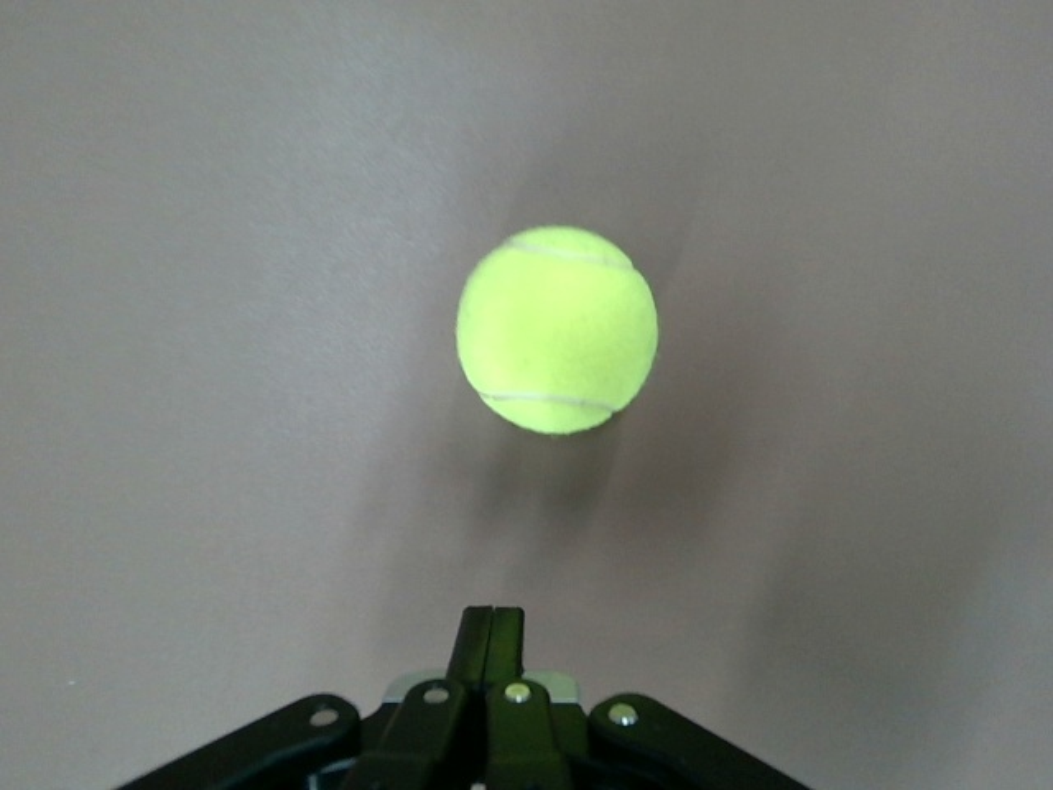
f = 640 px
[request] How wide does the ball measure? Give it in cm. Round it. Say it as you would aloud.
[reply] Six centimetres.
